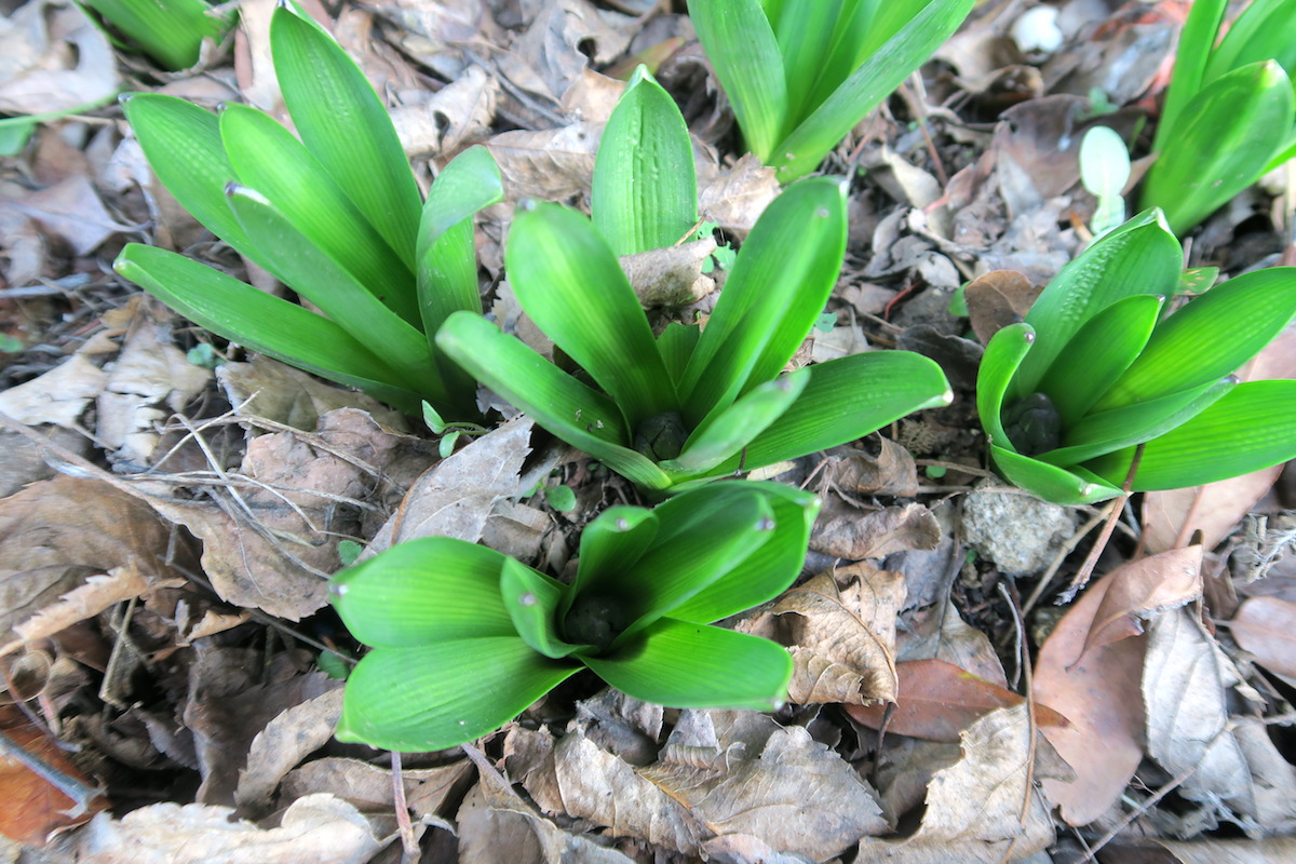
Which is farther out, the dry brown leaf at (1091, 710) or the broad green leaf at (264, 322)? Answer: dry brown leaf
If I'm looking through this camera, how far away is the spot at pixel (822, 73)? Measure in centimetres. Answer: 32.5
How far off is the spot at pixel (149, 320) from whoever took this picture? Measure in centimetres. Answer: 31.0
